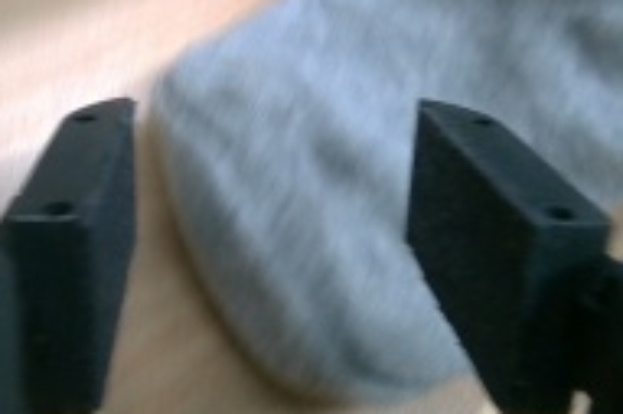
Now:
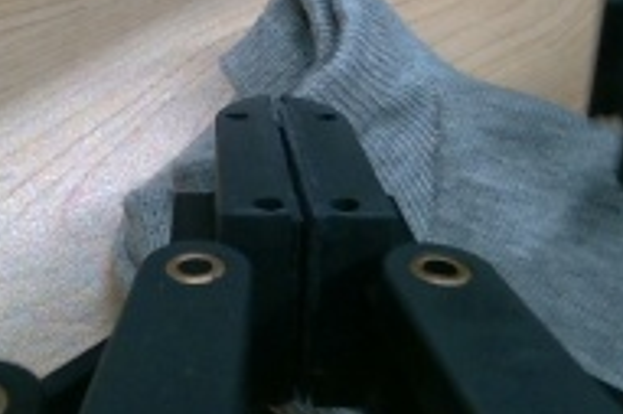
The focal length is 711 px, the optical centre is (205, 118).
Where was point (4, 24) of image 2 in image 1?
out of view
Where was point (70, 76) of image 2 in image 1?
out of view
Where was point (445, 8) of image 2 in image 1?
out of view
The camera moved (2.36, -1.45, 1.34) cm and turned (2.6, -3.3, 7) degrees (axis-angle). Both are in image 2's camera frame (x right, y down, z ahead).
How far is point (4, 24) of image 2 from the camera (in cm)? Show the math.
In image 1: out of view, so can't triangulate
Depth ≈ 14.8 cm
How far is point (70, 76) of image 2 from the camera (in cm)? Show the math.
In image 1: out of view, so can't triangulate
Depth ≈ 14.4 cm
